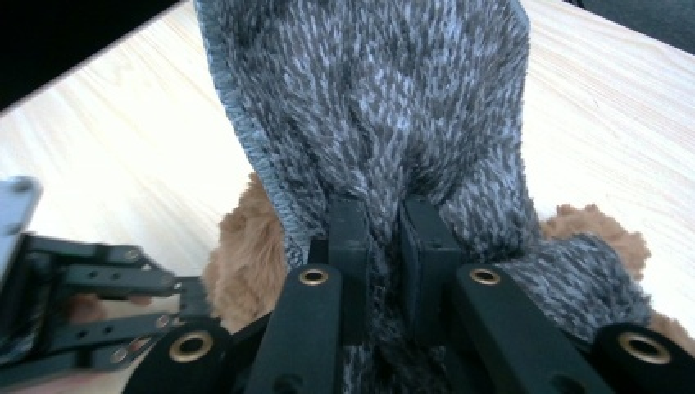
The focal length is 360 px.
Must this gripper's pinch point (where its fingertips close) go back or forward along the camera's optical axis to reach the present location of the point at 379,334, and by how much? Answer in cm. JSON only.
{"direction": "back", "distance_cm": 2.1}

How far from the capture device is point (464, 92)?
0.108 meters

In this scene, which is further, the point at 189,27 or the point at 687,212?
the point at 189,27

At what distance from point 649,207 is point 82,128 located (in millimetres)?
465

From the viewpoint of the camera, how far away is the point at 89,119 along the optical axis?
0.329 m

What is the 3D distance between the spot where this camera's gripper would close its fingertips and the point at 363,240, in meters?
0.034

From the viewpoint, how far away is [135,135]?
31.5 centimetres

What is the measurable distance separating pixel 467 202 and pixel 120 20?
1.468 feet

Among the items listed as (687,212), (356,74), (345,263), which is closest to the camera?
(345,263)

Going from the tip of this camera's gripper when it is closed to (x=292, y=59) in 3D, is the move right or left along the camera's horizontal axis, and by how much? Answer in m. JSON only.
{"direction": "left", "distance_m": 0.023}

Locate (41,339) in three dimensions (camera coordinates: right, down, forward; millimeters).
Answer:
(-131, 61, 152)

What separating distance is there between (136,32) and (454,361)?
1.466ft

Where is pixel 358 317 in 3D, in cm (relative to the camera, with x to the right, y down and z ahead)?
(0.3, 2.7, 7.9)

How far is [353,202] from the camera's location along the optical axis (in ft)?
0.315

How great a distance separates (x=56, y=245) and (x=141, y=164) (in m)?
0.147

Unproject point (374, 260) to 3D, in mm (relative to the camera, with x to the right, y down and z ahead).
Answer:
(7, 17, 94)

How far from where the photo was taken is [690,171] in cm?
25.5

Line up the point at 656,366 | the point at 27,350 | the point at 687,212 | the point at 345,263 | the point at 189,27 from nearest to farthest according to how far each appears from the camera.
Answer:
the point at 656,366, the point at 345,263, the point at 27,350, the point at 687,212, the point at 189,27

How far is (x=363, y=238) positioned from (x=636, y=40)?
378mm

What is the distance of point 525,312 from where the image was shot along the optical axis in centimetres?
6.1

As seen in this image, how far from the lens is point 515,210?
0.109 m

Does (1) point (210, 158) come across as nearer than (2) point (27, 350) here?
No

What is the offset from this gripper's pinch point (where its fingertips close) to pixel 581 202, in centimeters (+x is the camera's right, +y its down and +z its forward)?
(15.7, -0.2, 13.9)

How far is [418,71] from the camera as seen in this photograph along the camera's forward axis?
0.106 m

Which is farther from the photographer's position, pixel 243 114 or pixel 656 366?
pixel 243 114

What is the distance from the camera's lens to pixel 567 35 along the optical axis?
0.326 m

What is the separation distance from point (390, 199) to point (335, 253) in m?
0.027
